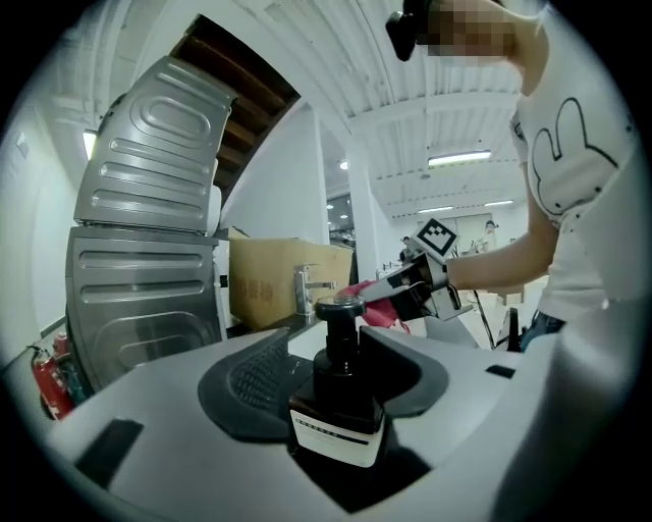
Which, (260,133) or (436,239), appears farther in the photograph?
(260,133)

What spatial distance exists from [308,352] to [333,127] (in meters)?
2.185

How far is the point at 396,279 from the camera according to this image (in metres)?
0.215

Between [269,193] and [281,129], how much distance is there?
81.2 cm

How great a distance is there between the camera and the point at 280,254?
0.591 meters

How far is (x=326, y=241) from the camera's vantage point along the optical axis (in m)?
1.220

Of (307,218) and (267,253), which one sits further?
(307,218)

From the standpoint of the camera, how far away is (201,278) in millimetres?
465

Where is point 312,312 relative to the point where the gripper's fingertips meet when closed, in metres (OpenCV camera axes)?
(-0.047, 0.141, 0.403)

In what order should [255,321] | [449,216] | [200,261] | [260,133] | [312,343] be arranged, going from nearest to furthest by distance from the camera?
[312,343]
[200,261]
[255,321]
[260,133]
[449,216]

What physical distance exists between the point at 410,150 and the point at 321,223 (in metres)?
2.540

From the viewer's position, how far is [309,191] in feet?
4.122

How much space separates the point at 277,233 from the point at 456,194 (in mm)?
5234

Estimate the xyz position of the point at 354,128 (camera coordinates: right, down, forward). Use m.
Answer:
(0.407, -1.696, 1.679)

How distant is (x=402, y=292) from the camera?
8.88 inches

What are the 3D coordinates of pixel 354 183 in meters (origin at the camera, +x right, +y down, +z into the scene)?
(0.413, -0.991, 1.937)

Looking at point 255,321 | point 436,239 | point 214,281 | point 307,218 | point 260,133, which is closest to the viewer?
point 436,239

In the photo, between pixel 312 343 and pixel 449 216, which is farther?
pixel 449 216

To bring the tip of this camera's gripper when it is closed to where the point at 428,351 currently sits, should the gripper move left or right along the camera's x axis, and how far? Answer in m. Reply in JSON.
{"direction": "right", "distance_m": 0.036}

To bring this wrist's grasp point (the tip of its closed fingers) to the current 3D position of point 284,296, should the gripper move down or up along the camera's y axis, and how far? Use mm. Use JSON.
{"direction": "down", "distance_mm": 102}

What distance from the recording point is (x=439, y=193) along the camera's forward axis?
3.797 m

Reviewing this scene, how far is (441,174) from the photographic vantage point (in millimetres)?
2833

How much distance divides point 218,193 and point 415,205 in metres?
5.505

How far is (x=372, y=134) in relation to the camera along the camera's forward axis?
1940mm

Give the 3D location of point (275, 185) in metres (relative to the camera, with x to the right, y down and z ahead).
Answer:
(-0.490, -0.732, 1.457)

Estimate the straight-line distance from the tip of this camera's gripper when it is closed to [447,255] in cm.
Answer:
19.8

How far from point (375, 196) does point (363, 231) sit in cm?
269.5
